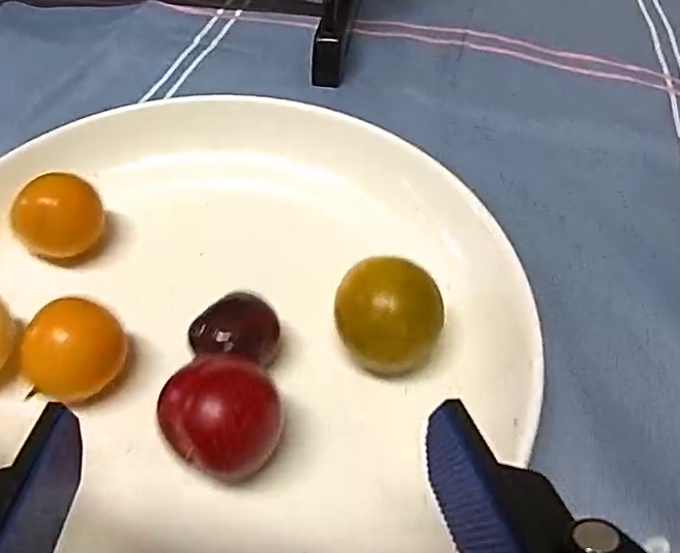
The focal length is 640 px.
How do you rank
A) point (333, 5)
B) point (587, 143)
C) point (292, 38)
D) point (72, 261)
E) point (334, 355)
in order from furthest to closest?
point (292, 38), point (333, 5), point (587, 143), point (72, 261), point (334, 355)

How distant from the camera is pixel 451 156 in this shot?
0.31 metres

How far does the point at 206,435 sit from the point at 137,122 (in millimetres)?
170

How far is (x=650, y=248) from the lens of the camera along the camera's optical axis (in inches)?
10.50

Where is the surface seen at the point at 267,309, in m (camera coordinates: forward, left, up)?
(0.221, 0.025, -0.011)

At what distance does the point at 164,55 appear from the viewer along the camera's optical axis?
0.38 m

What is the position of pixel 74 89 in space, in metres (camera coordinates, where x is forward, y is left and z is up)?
(0.348, 0.159, 0.113)

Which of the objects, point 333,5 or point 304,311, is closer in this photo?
point 304,311

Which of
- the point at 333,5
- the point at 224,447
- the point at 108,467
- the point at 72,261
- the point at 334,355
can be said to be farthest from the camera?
the point at 333,5

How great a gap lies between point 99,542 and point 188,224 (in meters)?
0.14

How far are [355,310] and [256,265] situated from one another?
2.44 inches

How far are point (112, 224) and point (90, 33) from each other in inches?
7.93

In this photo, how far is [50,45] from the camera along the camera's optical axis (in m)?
0.38

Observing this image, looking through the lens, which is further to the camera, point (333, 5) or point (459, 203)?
point (333, 5)

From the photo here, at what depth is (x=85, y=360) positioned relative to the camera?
197mm

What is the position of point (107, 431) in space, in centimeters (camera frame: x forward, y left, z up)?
(20.9, 8.1, -5.5)

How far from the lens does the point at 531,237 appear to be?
274mm

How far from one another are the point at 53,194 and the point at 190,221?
62 millimetres

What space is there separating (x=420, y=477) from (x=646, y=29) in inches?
13.90

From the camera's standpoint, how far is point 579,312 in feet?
0.81

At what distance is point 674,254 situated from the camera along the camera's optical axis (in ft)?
0.87

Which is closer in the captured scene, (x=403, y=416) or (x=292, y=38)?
(x=403, y=416)

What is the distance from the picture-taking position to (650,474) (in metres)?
0.20
